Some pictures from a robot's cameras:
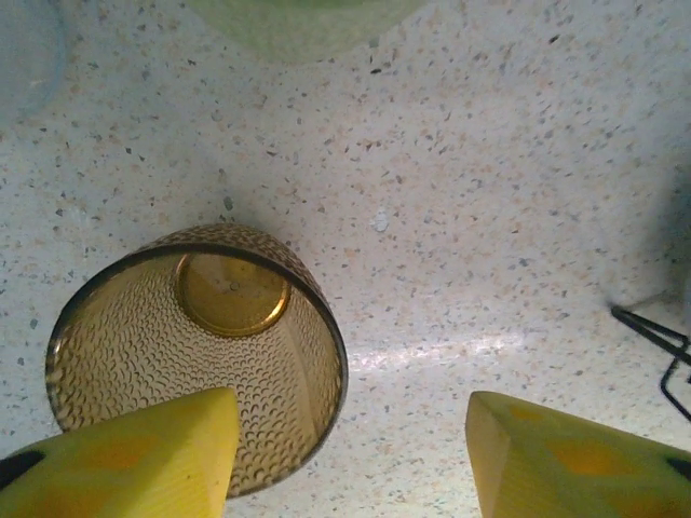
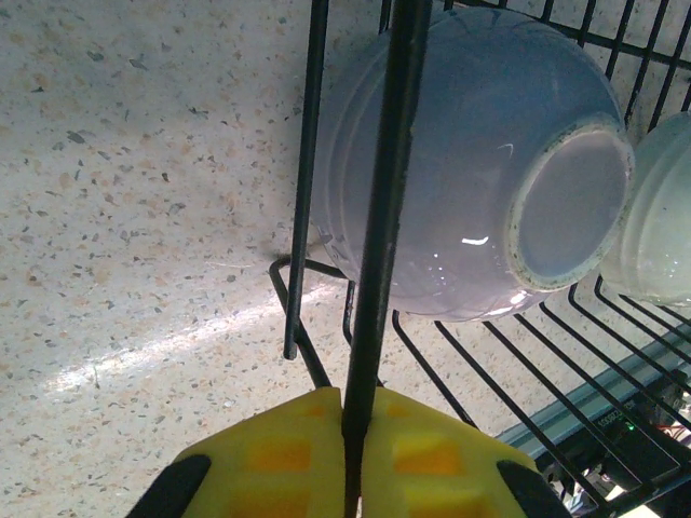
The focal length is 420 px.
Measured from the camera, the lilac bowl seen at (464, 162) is 10.5cm away.
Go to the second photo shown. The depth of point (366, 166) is 12.1cm.
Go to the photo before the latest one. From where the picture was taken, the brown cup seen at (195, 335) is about 17.1cm away.
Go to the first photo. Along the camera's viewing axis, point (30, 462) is 6.2cm out.
